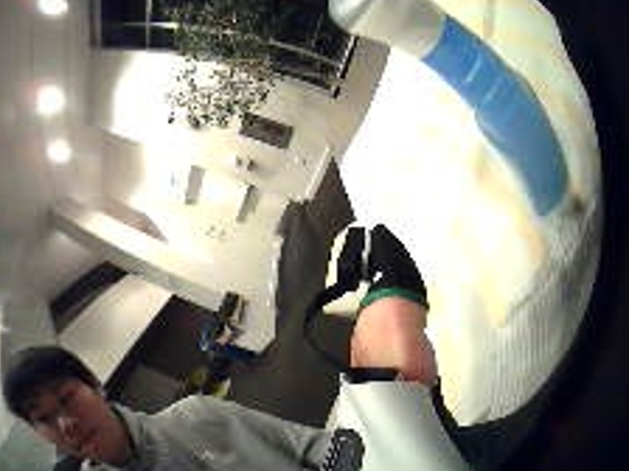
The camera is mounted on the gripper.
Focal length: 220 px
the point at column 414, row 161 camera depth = 32.2 centimeters
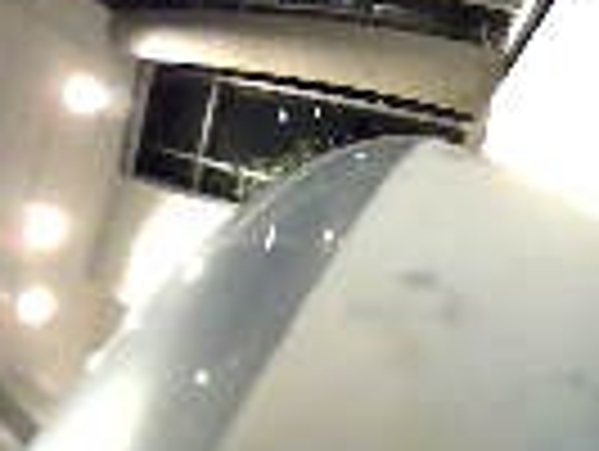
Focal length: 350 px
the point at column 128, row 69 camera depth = 342.2 centimeters
